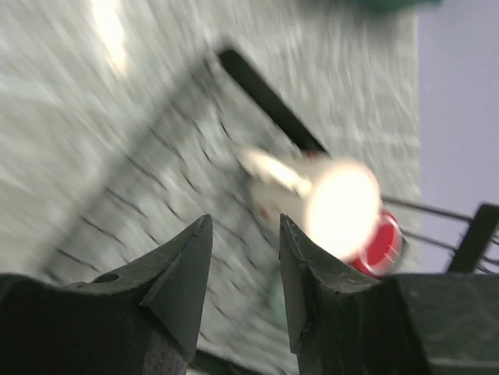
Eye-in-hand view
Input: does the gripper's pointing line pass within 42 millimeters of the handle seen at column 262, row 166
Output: no
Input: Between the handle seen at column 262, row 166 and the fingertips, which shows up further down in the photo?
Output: the fingertips
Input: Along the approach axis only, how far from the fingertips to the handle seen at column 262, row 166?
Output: approx. 114 millimeters
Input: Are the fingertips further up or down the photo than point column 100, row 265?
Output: up
